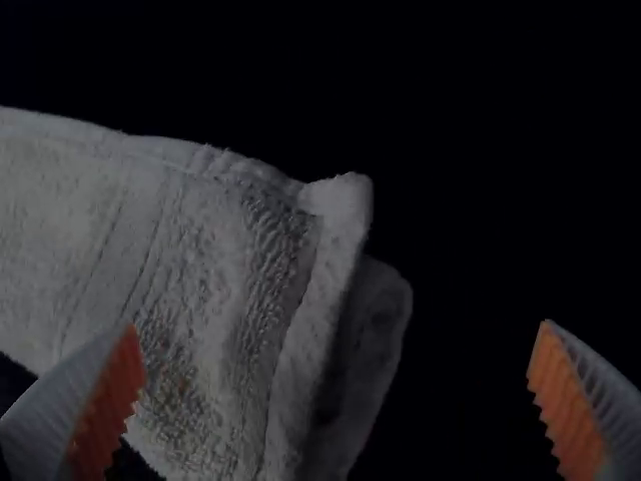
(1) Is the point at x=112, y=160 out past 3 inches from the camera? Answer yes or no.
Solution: yes
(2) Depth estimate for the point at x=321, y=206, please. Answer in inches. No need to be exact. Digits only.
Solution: 6
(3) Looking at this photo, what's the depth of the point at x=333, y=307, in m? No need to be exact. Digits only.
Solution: 0.14
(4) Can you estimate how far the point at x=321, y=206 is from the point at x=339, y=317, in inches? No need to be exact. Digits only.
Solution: 1
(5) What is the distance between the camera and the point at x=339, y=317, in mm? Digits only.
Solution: 137
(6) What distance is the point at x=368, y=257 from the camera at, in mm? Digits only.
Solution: 141
